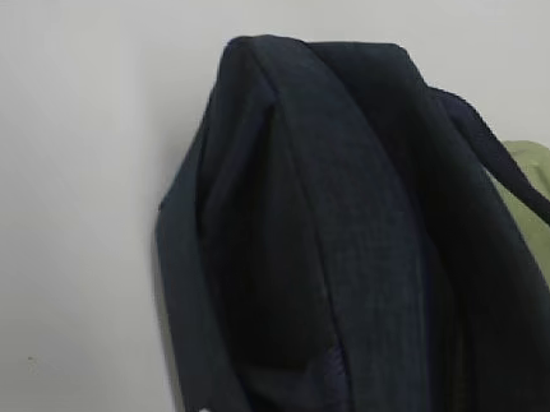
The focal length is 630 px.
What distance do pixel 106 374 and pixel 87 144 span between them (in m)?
0.155

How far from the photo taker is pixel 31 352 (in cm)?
38.2

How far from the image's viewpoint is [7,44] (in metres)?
0.466

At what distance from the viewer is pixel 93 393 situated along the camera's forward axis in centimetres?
37.6

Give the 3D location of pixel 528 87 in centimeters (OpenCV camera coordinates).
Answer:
(21.3, -9.9, 51.0)

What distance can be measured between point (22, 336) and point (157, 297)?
0.077m

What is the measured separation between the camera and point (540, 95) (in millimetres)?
508

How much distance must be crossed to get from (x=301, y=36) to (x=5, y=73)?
0.219 meters

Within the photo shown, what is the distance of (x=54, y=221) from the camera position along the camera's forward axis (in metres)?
0.416

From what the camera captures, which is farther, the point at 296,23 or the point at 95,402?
the point at 296,23

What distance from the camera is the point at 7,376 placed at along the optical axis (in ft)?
1.232

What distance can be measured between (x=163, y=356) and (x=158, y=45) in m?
0.232

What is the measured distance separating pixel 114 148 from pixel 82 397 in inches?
6.38

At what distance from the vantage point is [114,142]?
0.443m

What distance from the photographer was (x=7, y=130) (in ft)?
1.435

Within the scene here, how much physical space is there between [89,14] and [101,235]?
18.1 centimetres

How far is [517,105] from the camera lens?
1.643ft

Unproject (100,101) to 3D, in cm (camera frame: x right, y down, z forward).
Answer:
(-12.4, -7.5, 45.6)

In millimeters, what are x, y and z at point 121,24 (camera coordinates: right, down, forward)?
(-116, -139, 485)
